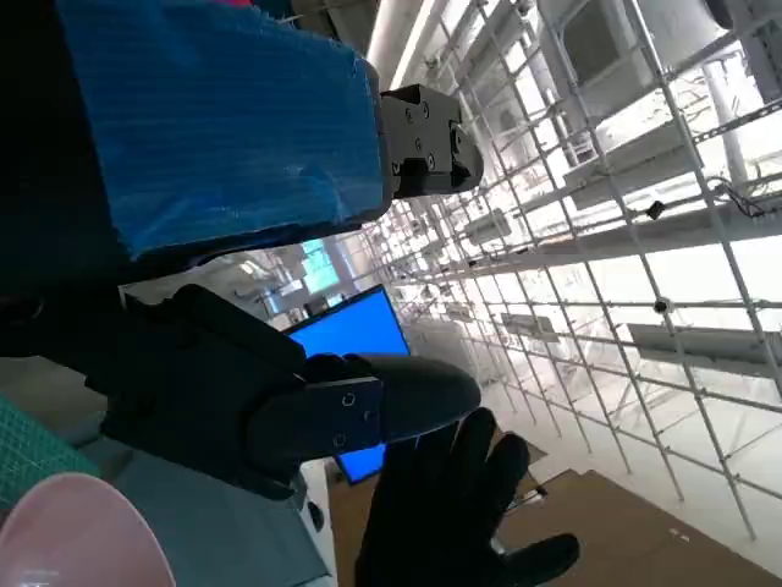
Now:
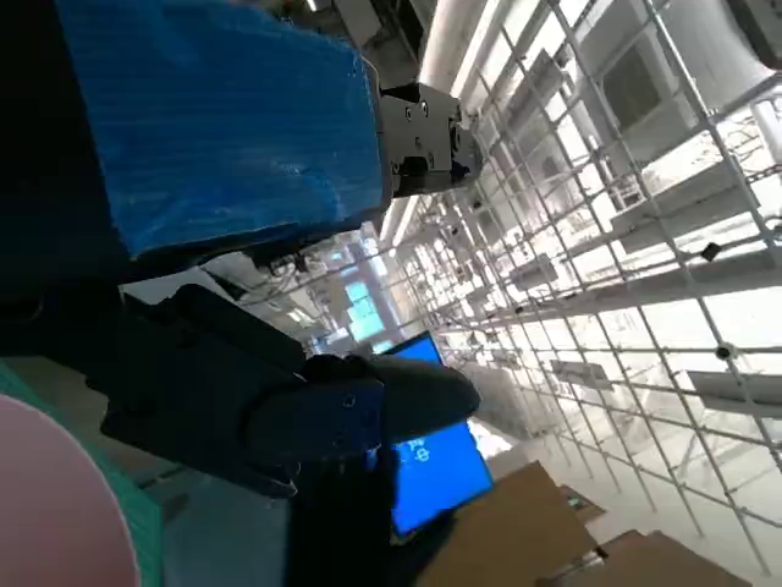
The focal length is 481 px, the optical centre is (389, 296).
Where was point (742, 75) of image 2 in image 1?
[696, 33]
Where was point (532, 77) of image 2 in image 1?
[492, 24]
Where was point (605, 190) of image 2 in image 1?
[560, 145]
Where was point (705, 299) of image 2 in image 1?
[647, 255]
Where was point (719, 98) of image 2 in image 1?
[673, 56]
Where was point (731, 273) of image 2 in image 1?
[672, 231]
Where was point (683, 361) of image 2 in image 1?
[624, 314]
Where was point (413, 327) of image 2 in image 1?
[368, 279]
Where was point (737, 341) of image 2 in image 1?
[673, 296]
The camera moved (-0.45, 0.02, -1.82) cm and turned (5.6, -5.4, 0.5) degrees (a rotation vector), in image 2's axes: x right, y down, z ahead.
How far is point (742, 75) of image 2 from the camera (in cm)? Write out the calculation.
Match in image 1: (696, 33)
Lens distortion: small
With the camera's turn undone = (696, 33) rotated by (-5.6, 5.4, -0.5) degrees = (744, 73)
Disparity in x = 744 - 742 = 2 px, too small to triangulate
Estimated depth ≈ 232.6 cm
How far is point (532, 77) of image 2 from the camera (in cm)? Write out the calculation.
Match in image 1: (492, 24)
Lens distortion: small
With the camera's turn undone = (492, 24) rotated by (-5.6, 5.4, -0.5) degrees = (532, 76)
Disparity in y = 76 - 77 = -1 px, too small to triangulate
Estimated depth ≈ 382.3 cm
